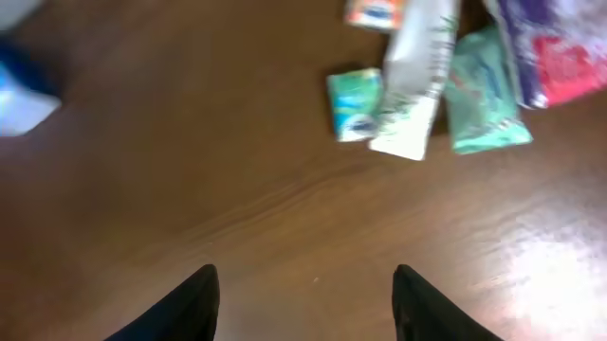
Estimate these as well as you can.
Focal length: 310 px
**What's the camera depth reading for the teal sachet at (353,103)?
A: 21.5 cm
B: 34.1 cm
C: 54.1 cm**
B: 34.1 cm

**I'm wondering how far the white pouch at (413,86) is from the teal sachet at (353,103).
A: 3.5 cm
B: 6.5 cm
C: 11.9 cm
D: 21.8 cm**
B: 6.5 cm

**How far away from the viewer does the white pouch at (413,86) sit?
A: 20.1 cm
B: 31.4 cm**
B: 31.4 cm

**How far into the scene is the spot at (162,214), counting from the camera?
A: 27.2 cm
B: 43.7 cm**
B: 43.7 cm

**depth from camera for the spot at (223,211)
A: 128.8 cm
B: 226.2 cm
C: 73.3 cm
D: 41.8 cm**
D: 41.8 cm

